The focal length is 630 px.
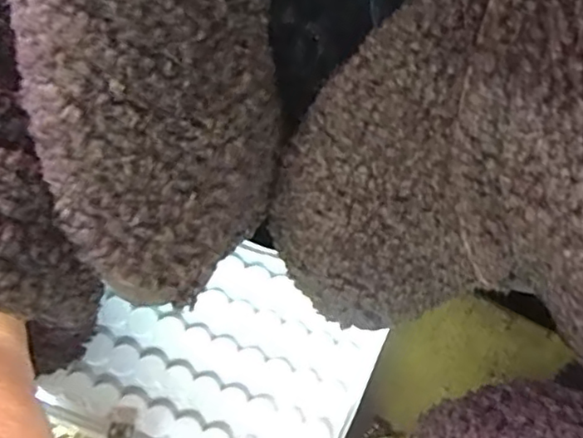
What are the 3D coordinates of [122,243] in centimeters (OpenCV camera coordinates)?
(-4.7, 0.7, 18.6)

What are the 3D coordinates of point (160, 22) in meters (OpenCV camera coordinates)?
(-0.031, -0.047, 0.157)

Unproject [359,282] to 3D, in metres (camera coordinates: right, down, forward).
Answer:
(0.023, 0.022, 0.211)

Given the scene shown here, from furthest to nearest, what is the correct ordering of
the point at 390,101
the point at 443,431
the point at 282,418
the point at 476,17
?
the point at 282,418
the point at 443,431
the point at 390,101
the point at 476,17

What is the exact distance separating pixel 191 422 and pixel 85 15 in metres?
0.15

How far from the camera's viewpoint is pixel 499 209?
161 millimetres

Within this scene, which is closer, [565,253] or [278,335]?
[565,253]

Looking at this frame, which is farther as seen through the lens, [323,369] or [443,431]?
[323,369]

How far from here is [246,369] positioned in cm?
25.4

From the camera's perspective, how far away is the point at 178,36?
161 mm

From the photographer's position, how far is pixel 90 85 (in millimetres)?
167

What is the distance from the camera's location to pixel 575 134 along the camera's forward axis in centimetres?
13.7

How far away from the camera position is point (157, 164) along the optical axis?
18.0 centimetres

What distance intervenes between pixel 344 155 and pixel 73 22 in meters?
0.08

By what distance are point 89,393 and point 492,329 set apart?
0.17 m

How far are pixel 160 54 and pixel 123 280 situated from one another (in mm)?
67

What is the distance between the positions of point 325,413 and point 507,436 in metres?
0.09

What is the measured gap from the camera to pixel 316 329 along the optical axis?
0.26m

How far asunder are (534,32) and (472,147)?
0.03 m

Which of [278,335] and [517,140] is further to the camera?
[278,335]

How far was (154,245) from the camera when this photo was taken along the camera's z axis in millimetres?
189

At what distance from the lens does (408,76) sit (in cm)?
16.0

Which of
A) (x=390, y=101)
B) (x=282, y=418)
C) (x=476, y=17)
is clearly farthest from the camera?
(x=282, y=418)
